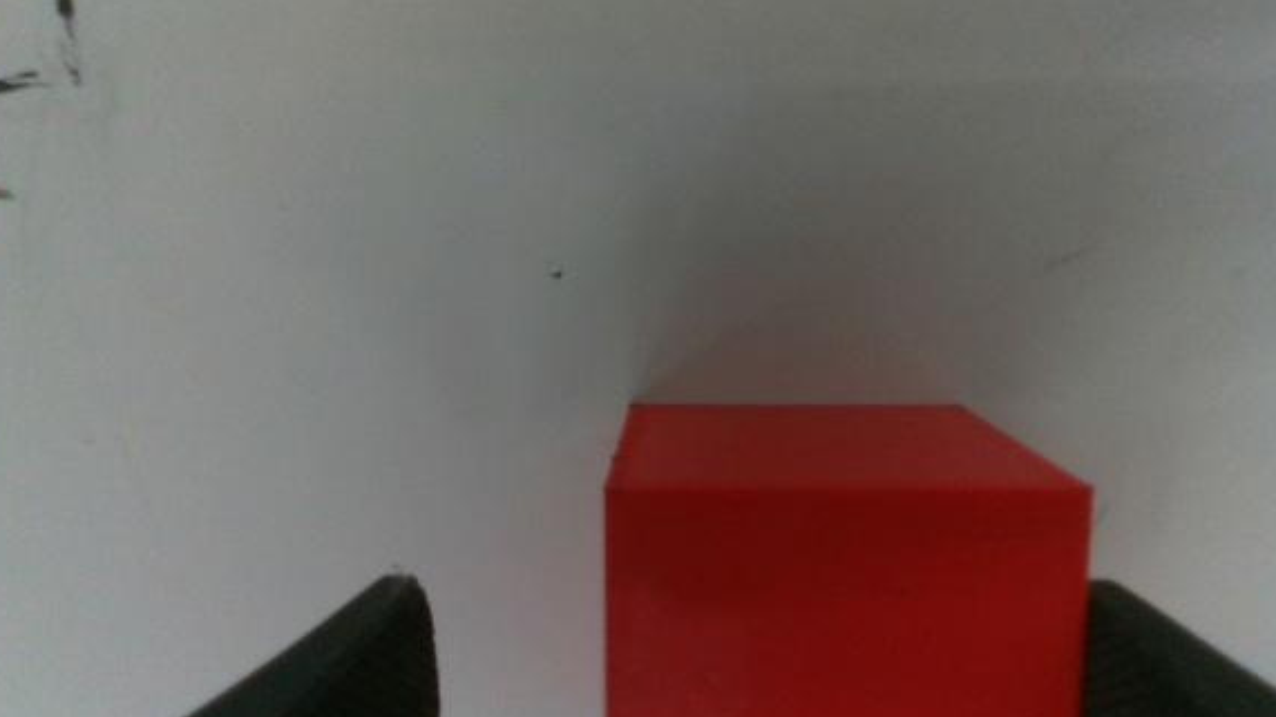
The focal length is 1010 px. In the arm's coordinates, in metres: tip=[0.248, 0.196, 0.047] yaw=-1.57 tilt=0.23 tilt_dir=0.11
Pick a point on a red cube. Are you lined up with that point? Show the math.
Red cube: pixel (841, 597)
Where the gripper would land: (742, 662)
Error right in the picture ≈ 0.010 m
Error up in the picture ≈ 0.011 m
Picture right, in the arm's axes = (cos(yaw), sin(yaw)) = (cos(-1.57), sin(-1.57)) = (0.001, -1.000)
Picture up, in the arm's axes = (-sin(yaw), cos(yaw)) = (1.000, 0.001)
Move = error right × picture right + error up × picture up = 0.010 × (0.001, -1.000) + 0.011 × (1.000, 0.001) = (0.011, -0.010) m
Goal = tip + move = (0.248, 0.196) + (0.011, -0.010) = (0.259, 0.186) m
Length of the move = √(0.011² + (-0.010)²) = 0.015 m
Lined up (within 0.02 m)? 0.015 < 0.02, so yes
